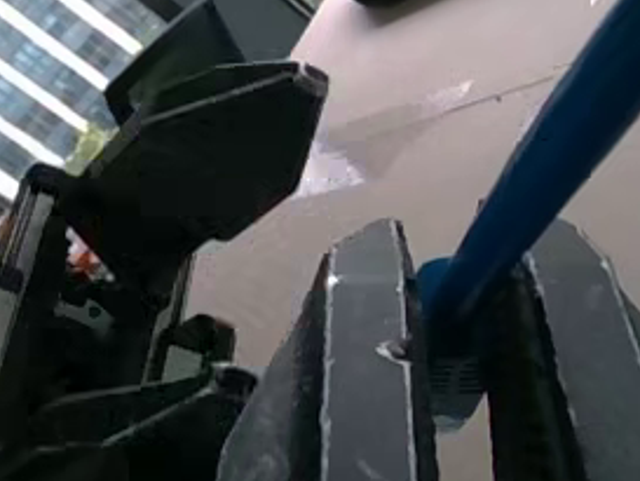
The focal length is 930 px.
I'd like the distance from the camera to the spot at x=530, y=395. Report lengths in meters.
0.071m
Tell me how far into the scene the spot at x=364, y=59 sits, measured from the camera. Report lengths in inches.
23.6in
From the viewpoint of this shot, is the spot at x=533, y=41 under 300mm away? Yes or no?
No
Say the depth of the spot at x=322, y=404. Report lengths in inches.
2.8in
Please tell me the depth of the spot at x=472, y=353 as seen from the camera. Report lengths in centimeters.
8.7cm
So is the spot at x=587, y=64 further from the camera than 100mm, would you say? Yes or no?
No
